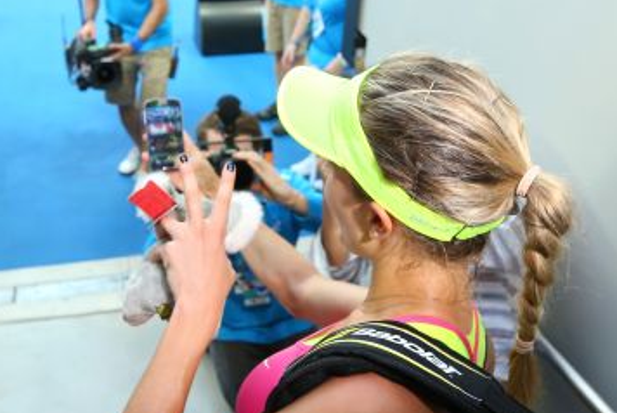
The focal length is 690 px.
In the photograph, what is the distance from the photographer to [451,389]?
90 centimetres

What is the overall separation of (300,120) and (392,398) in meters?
0.52

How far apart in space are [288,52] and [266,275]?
10.6ft

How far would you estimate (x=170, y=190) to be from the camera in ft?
4.87

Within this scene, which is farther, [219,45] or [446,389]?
[219,45]

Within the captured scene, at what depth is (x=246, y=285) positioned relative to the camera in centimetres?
237

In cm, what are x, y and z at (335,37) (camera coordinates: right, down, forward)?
(14, -96, 397)

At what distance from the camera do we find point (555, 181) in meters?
1.18

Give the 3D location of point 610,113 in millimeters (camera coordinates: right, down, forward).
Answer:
(654, -205, 1627)

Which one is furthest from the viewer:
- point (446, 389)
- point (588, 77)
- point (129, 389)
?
point (129, 389)

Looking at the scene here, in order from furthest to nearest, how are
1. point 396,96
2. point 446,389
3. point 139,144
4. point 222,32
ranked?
1. point 222,32
2. point 139,144
3. point 396,96
4. point 446,389

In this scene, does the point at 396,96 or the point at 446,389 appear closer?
the point at 446,389

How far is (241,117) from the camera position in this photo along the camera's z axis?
279 cm

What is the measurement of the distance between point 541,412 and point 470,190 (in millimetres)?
1231

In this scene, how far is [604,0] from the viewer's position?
5.20ft

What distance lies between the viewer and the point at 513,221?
1.82 m

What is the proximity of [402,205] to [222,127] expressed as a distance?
5.56 ft

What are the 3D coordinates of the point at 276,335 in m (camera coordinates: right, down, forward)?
(-0.12, 0.45, 2.46)

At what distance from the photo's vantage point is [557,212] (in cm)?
116

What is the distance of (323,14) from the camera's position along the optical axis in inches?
158

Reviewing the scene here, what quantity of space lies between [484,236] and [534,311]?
0.68ft

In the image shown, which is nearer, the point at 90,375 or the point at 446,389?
the point at 446,389

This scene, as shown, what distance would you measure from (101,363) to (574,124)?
210cm
